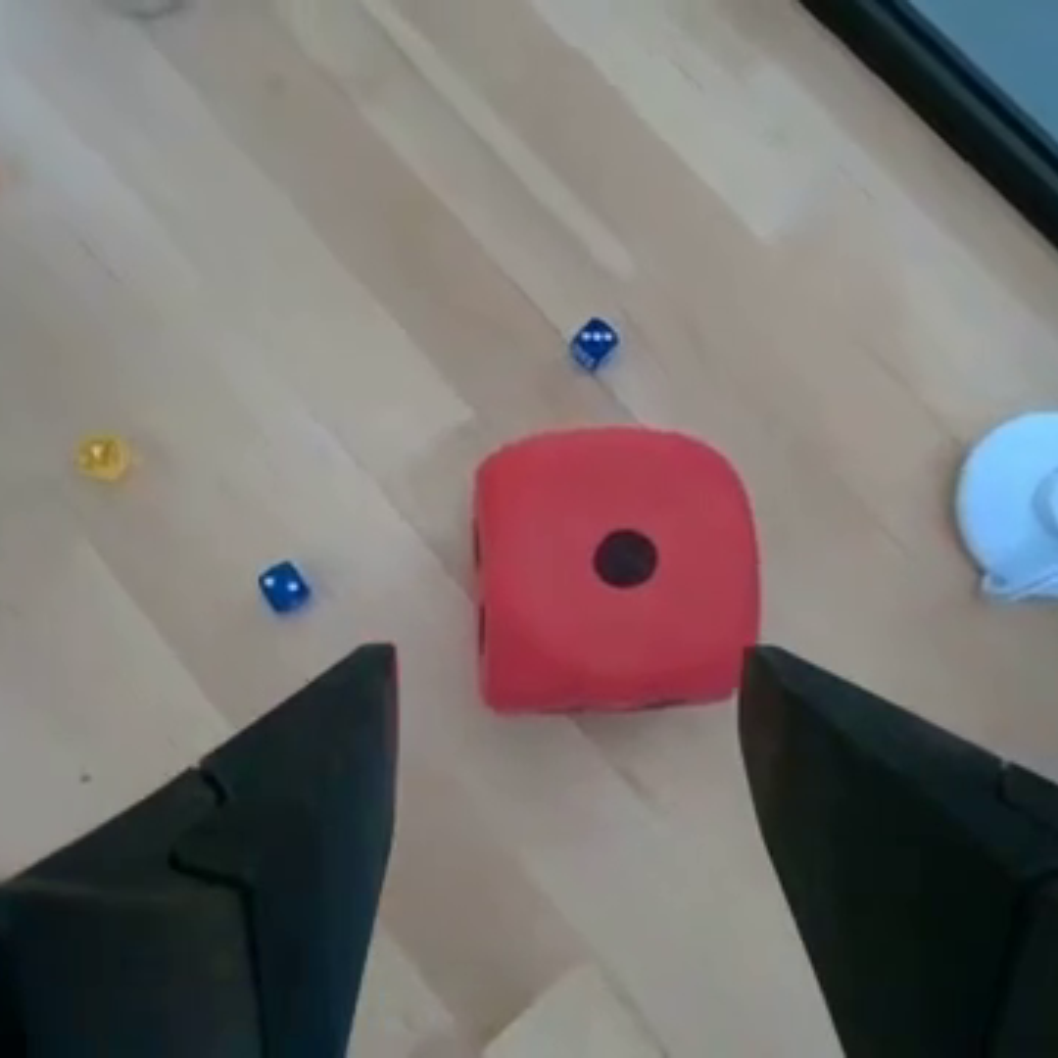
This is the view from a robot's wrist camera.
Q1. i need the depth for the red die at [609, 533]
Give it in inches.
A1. The depth is 10.8 in.

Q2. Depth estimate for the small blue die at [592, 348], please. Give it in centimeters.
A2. It's roughly 36.4 cm from the lens.

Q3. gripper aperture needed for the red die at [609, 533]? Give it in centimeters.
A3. The red die at [609, 533]: about 7.9 cm.

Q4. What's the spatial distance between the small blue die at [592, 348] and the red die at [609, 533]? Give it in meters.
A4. ~0.115 m

